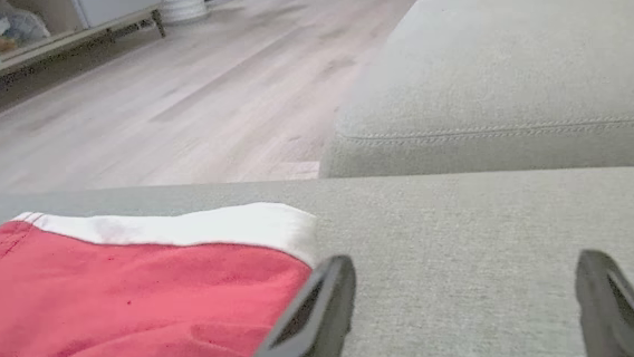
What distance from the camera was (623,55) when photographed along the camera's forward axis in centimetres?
53.9

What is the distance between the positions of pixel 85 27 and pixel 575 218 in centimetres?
274.5

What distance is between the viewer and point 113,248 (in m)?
0.268

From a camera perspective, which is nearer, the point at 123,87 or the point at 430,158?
the point at 430,158

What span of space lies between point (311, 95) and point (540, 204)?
61.59 inches

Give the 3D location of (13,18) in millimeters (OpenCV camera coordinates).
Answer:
(-1182, -633, 2603)

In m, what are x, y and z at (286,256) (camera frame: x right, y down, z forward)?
(-0.012, 0.032, 0.233)

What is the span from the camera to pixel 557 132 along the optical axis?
1.614ft

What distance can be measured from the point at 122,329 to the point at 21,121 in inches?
86.70

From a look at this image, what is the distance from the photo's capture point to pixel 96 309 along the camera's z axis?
23.0cm

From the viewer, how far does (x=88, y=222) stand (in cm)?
29.2

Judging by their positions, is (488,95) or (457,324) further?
(488,95)

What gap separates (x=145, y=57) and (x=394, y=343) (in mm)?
2756

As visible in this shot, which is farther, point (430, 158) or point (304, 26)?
point (304, 26)

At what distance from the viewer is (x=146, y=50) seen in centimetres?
293.8

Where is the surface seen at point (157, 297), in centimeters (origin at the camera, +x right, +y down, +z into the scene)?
(-6.0, 4.7, 23.1)

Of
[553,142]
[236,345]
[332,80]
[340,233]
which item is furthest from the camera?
[332,80]

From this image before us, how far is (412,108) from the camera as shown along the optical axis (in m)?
0.568

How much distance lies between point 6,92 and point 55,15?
38.3 cm

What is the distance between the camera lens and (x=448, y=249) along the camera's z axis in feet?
0.894

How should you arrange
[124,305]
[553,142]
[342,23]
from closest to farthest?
[124,305]
[553,142]
[342,23]

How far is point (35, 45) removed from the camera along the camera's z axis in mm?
2559

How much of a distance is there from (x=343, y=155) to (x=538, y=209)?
0.306m
